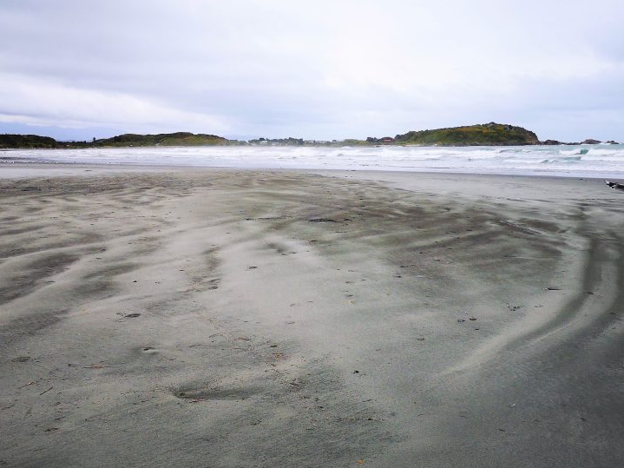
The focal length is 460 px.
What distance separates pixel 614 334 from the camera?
3.16 meters

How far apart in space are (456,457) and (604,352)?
5.10 ft

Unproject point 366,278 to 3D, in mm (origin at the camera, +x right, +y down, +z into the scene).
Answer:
(508, 404, 4335)

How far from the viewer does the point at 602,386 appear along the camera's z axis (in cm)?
249

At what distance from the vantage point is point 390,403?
2.31 m

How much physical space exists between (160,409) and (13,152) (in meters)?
55.5

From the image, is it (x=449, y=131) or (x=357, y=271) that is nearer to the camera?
(x=357, y=271)

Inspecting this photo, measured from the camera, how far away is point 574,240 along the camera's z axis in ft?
20.6

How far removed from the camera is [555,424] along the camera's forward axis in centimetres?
216

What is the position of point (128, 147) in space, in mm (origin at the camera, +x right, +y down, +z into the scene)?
(-30383, -14492, 76363)

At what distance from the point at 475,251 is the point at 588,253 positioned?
52.4 inches

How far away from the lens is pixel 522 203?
32.9ft

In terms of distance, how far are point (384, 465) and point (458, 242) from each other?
4470 millimetres

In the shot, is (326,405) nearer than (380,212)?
Yes

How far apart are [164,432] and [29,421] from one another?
2.04ft

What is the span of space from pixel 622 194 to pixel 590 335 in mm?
11450

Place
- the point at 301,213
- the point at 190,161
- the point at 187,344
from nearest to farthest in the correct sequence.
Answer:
1. the point at 187,344
2. the point at 301,213
3. the point at 190,161

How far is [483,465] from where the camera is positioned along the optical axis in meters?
1.88

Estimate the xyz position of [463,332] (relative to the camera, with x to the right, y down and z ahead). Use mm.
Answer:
(1014, 659, 3150)

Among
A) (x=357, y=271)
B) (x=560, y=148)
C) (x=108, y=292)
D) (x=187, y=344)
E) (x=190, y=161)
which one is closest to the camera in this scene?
(x=187, y=344)

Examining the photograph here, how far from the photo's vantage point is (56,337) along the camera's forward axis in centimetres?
295

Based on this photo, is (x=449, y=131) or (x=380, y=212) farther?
(x=449, y=131)

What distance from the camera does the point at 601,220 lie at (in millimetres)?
8007
